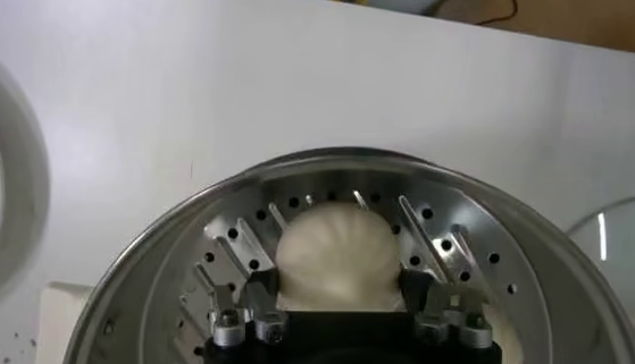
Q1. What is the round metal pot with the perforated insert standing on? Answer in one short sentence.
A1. It is standing on a white tabletop.

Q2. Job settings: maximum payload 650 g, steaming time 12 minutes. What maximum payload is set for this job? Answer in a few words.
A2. 650 g

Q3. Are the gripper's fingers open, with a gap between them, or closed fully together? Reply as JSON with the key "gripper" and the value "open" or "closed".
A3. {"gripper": "open"}

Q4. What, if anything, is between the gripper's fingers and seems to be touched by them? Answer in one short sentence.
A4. A pale, pleated bun is between the fingers and appears to be touched by them.

Q5. How far is the tray located at column 183, row 239 from where the picture was taken? (Unit: centimeters)
A5. 24.0 centimeters

